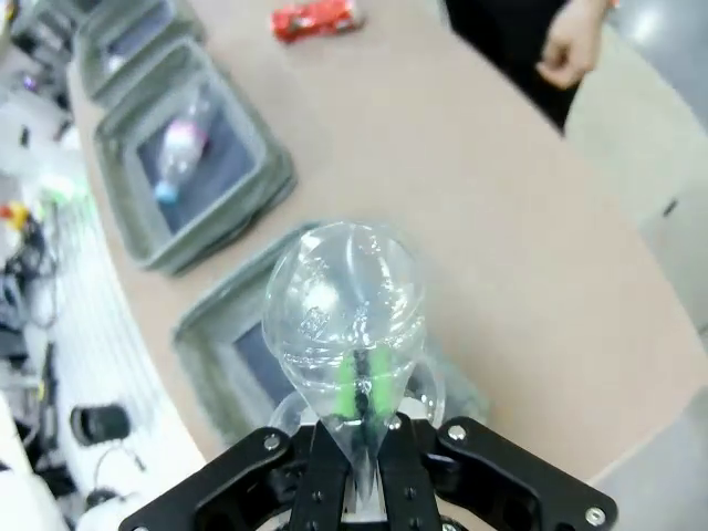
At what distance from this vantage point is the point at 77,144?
809 mm

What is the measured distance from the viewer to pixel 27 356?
0.777 metres

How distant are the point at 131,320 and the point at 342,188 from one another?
50.8cm

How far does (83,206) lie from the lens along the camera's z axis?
0.777 metres

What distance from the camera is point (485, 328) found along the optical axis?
40.8 cm

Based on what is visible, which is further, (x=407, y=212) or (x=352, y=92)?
(x=352, y=92)

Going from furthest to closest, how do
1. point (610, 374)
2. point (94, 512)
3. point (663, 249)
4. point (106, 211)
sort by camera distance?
point (663, 249)
point (106, 211)
point (94, 512)
point (610, 374)

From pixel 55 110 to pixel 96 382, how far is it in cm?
213.5

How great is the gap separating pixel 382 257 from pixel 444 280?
0.319 m

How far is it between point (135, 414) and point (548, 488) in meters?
0.780

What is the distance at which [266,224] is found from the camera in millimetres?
488

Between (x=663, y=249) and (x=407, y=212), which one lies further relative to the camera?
(x=663, y=249)

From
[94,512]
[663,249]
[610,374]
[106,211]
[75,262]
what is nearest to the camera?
[610,374]

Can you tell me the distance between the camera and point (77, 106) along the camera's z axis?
0.651 meters

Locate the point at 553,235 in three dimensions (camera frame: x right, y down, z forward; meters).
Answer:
(0.219, -0.044, 0.402)

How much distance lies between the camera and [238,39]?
1.844ft

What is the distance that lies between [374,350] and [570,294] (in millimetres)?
360

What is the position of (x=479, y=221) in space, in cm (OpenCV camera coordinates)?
(13.9, -5.8, 42.5)

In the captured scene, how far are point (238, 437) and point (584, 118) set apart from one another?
1.435 meters

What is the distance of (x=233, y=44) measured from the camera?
1.845 feet

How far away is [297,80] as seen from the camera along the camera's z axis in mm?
515

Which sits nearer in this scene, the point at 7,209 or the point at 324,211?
the point at 324,211

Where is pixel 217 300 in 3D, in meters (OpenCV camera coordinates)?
(-0.147, 0.027, 0.428)
